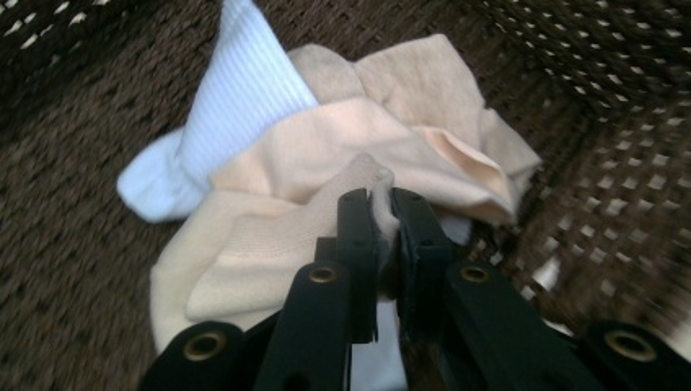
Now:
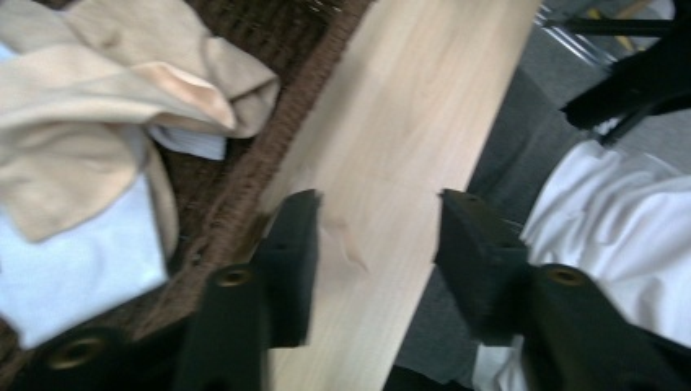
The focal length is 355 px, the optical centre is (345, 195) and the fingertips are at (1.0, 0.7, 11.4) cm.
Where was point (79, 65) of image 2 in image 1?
[372, 123]
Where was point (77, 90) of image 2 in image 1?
[386, 153]
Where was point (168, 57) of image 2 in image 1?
[445, 125]
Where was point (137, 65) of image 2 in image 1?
[412, 128]
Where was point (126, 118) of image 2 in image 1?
[451, 199]
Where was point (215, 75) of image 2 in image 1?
[485, 151]
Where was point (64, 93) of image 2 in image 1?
[378, 156]
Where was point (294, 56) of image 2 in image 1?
[546, 138]
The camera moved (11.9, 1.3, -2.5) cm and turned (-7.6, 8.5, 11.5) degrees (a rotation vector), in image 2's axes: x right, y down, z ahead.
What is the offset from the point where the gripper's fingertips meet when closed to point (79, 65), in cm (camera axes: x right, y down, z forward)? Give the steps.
In image 1: (372, 123)
Lens distortion: small
Corrected for the turn = (372, 123) rotated by (7.6, -8.5, -11.5) degrees = (299, 73)
Shift in x = 299 − 79 = 220 px
Pixels from centre = 299 − 345 = -46 px
Depth = (focal length × move right − pixels from centre × move ahead) / shift = (355 × 11.9 − (-46) × (-2.5)) / 220 = (4224.5 − 115) / 220 = 4109.5 / 220 = 18.7 cm
Right of the camera ≈ -14.3 cm
Down from the camera ≈ -6.9 cm
From the fingertips = (right, down, depth) − fingertips = (-14.3, -6.9, 18.7) − (1.0, 0.7, 11.4) = (-15.3, -7.6, 7.3) cm
Between the fingers? no
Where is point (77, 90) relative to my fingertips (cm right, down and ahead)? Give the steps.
In image 1: (386, 153)
Lens distortion: small
Corrected for the turn = (386, 153) rotated by (7.6, -8.5, -11.5) degrees = (320, 102)
Shift in x = 320 − 77 = 243 px
Pixels from centre = 320 − 345 = -25 px
Depth = (focal length × move right − pixels from centre × move ahead) / shift = (355 × 11.9 − (-25) × (-2.5)) / 243 = (4224.5 − 62.5) / 243 = 4162 / 243 = 17.1 cm
Right of the camera ≈ -13.1 cm
Down from the camera ≈ -5.1 cm
From the fingertips = (right, down, depth) − fingertips = (-13.1, -5.1, 17.1) − (1.0, 0.7, 11.4) = (-14.1, -5.8, 5.7) cm
Between the fingers? no
